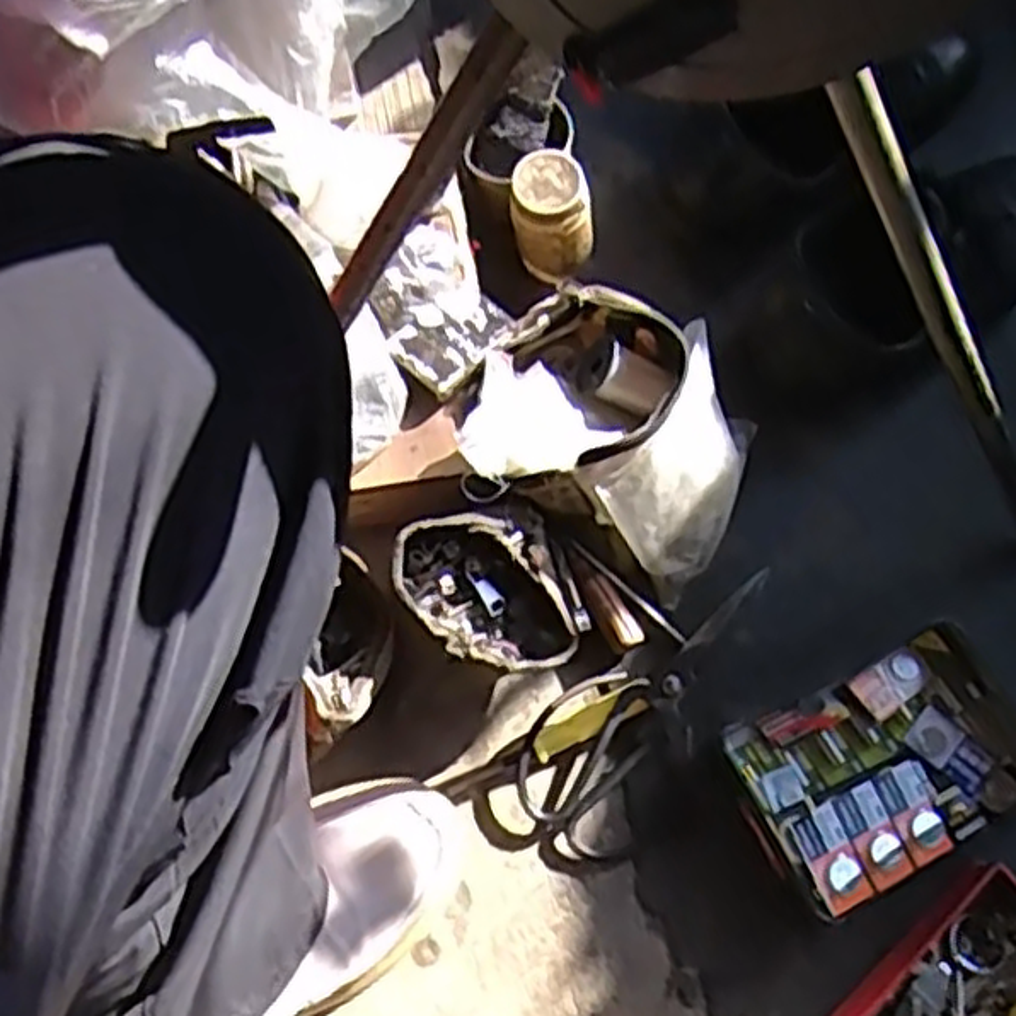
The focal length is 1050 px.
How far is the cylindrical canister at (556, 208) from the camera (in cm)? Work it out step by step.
Opposite edges: (545, 148), (557, 283)
True size ≈ 9.1 cm
Size in pixels = √((557 − 545)² + (283 − 148)²) = 136 px
Distance = focal length × true size ÷ size in pixels = 1050 × 9.1 ÷ 136 = 70.3 cm
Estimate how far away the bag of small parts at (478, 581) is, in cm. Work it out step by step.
Opposite edges: (404, 605), (582, 605)
True size ≈ 10.4 cm
Size in pixels = 582 − 404 = 178 px
Distance = focal length × true size ÷ size in pixels = 1050 × 10.4 ÷ 178 = 61.3 cm
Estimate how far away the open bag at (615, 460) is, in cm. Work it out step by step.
Opposite edges: (488, 350), (730, 518)
True size ≈ 17.9 cm
Size in pixels = √((730 − 488)² + (518 − 350)²) = 295 px
Distance = focal length × true size ÷ size in pixels = 1050 × 17.9 ÷ 295 = 63.7 cm
